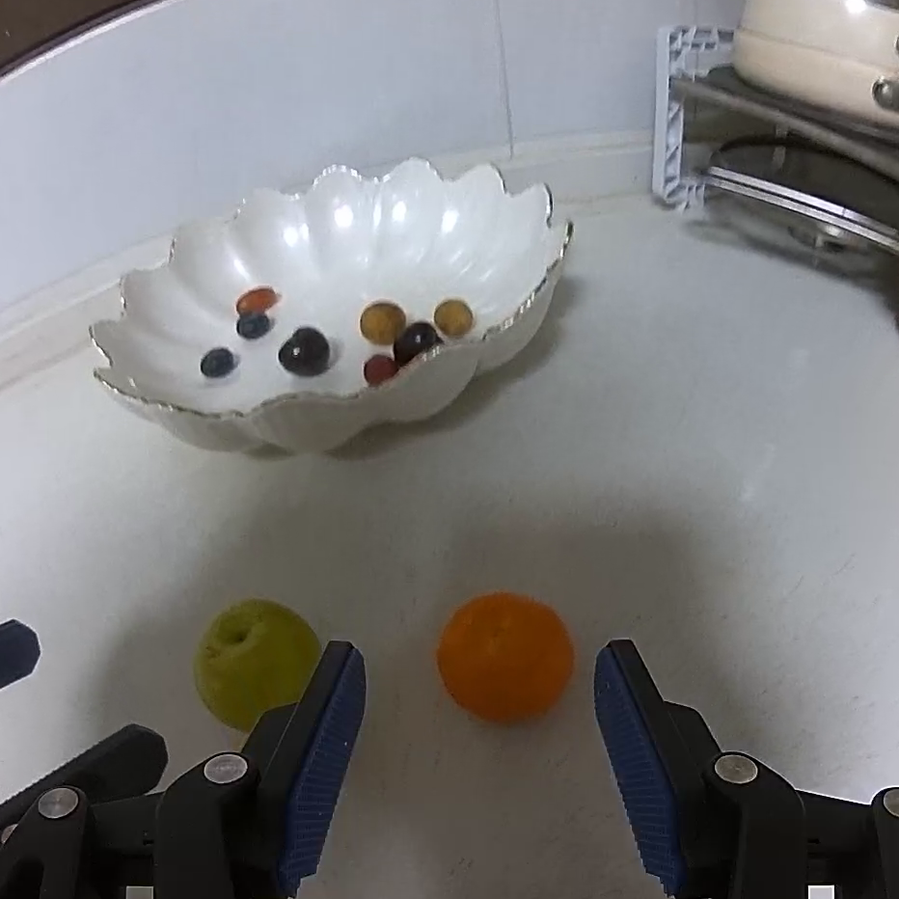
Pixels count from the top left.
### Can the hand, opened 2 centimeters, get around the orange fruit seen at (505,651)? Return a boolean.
False

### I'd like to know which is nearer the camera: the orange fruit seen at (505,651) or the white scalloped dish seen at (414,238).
The orange fruit.

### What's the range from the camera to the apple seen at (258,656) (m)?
Around 0.179 meters.

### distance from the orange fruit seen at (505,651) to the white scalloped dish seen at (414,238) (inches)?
Around 12.7 inches.

